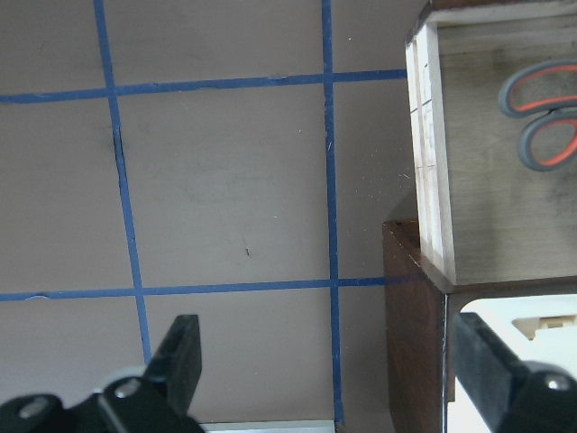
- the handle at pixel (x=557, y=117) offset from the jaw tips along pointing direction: 218 mm
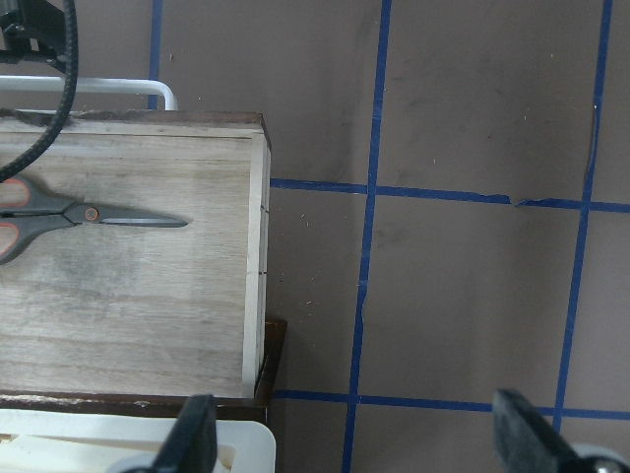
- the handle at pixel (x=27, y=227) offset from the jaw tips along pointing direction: 228 mm
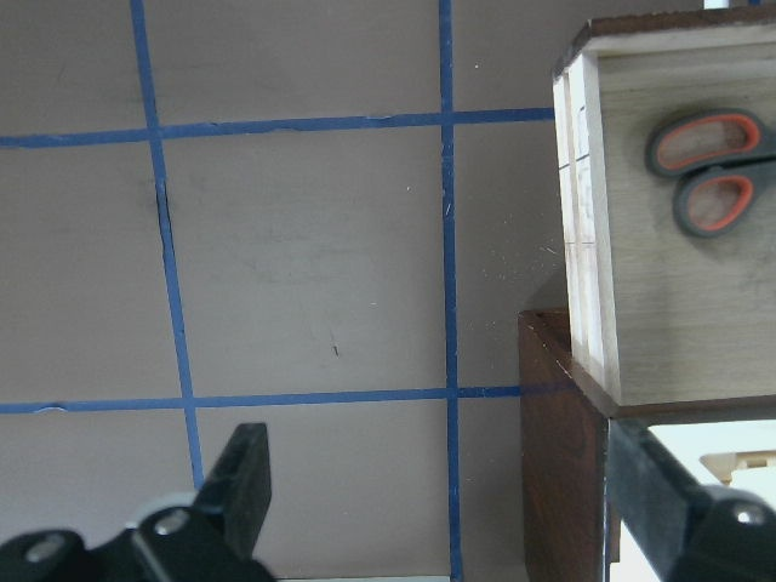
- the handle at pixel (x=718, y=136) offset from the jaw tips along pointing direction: 224 mm
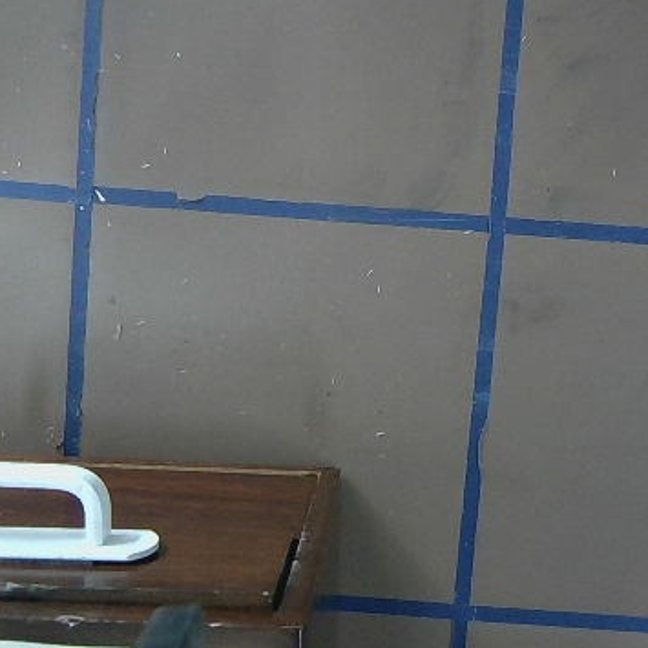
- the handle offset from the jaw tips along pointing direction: 198 mm
